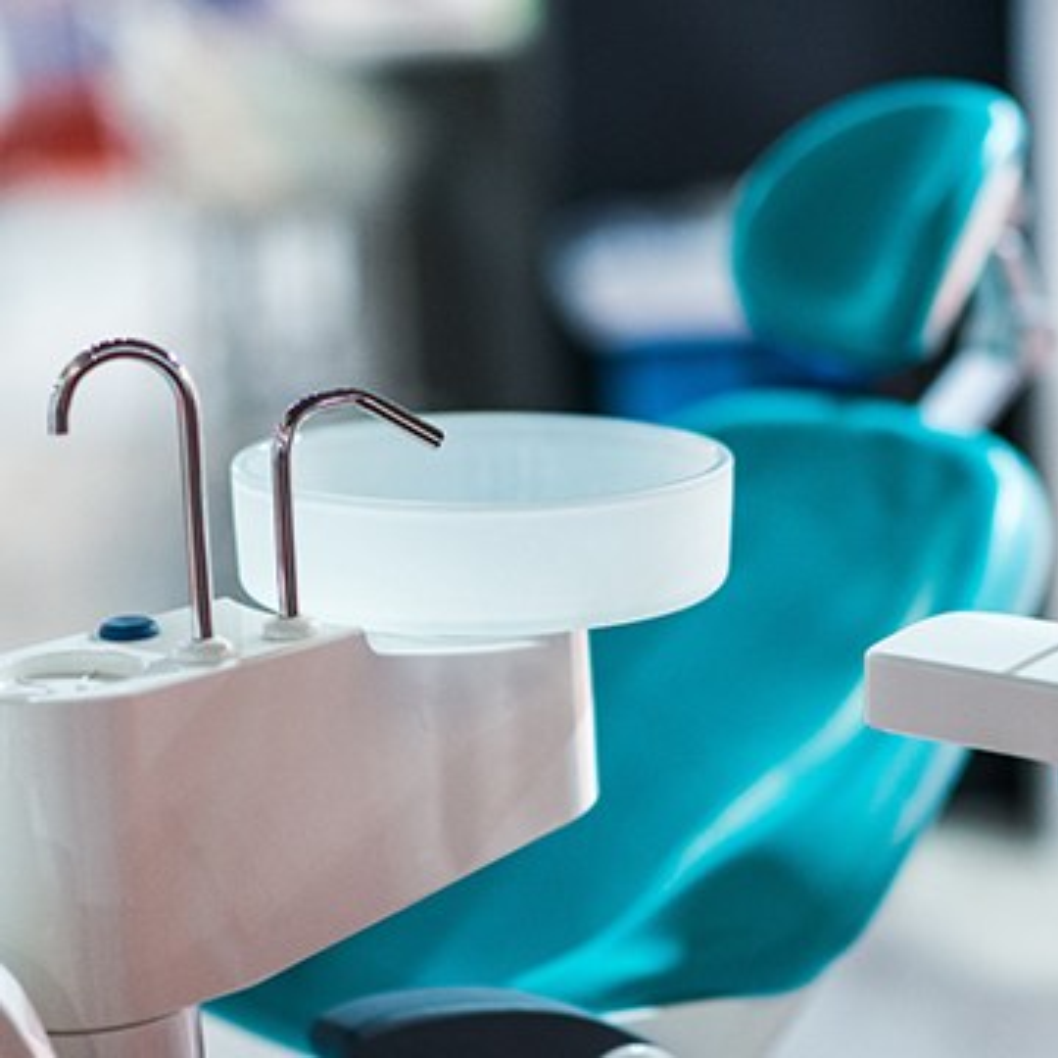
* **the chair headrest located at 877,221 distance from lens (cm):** 248
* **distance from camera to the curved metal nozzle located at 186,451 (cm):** 176
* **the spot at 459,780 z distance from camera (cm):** 188
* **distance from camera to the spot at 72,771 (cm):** 171
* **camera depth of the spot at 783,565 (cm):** 256
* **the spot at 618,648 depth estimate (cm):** 254
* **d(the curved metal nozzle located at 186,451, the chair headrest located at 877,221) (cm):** 84
